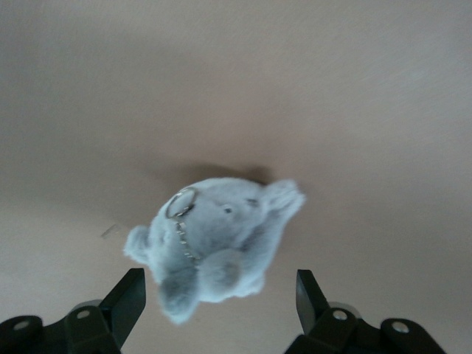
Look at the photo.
Prompt: need width of the white fluffy plush toy at 209,245
A. 113 millimeters B. 514 millimeters C. 241 millimeters
Response: A.

Prompt: Depth of the white fluffy plush toy at 209,245 from the viewer?
A. 262 millimeters B. 168 millimeters
Response: B.

